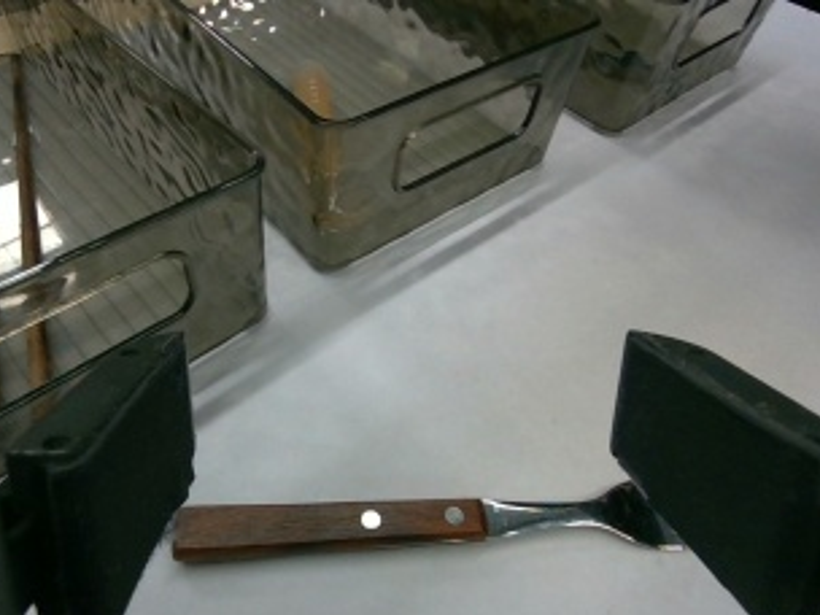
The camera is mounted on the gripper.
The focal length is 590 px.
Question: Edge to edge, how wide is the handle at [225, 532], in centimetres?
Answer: 1.4 centimetres.

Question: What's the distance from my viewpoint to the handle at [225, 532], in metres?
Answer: 0.181 metres.

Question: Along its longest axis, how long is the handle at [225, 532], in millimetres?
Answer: 97 millimetres.

